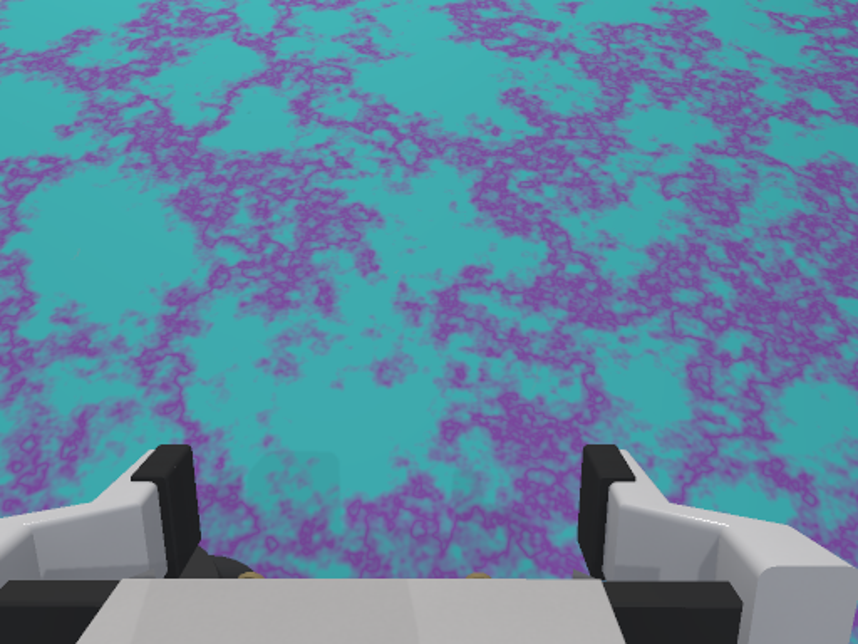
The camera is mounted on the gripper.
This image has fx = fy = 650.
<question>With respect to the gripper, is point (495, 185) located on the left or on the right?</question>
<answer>right</answer>
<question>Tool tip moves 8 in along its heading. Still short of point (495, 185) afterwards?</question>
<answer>yes</answer>
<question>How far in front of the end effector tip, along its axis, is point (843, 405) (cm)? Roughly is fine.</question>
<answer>19 cm</answer>
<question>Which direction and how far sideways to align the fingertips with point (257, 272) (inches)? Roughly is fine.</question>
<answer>left by 4 in</answer>
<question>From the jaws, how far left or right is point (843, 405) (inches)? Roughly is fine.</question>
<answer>right by 9 in</answer>
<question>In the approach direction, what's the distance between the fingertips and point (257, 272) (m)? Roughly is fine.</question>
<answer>0.25 m</answer>
